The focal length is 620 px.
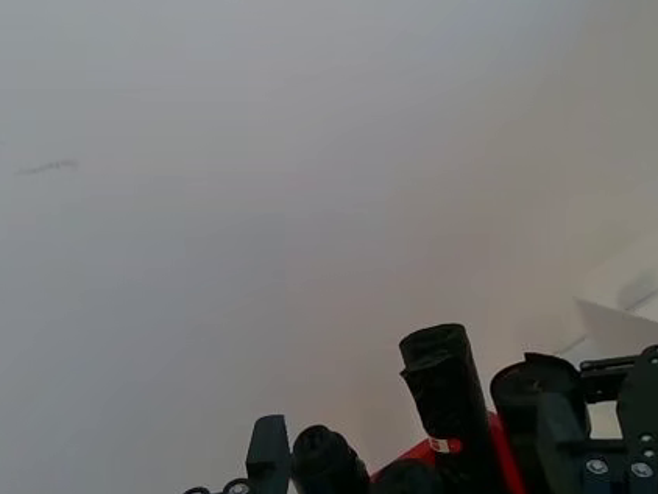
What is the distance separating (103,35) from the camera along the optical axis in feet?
1.461

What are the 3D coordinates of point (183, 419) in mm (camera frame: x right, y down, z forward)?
(-113, 135, 496)

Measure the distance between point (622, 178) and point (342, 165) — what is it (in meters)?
0.331

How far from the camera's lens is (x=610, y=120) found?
0.625m

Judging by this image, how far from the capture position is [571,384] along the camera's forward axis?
31.7cm

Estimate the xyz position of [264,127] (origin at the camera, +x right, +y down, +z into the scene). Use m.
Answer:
(-0.051, -0.096, 0.494)

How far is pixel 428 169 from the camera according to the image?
21.74 inches

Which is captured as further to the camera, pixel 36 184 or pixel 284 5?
pixel 284 5

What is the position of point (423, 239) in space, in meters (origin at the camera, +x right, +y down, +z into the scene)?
(0.087, -0.007, 0.559)

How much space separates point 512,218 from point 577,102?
14.3 cm

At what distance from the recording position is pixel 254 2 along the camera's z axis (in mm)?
479

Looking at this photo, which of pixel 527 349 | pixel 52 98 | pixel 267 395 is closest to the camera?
pixel 52 98

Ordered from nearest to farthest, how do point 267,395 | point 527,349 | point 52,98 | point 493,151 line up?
1. point 52,98
2. point 267,395
3. point 493,151
4. point 527,349

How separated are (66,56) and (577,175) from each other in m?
0.479

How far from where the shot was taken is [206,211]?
486 mm

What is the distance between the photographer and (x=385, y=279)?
550mm

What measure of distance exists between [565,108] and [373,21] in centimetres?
22.5

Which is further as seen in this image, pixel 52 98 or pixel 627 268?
pixel 627 268

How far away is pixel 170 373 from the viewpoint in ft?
1.605

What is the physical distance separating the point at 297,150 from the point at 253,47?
0.087 m

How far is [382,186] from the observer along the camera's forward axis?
538 mm

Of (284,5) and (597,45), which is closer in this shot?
(284,5)

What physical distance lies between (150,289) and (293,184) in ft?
0.450
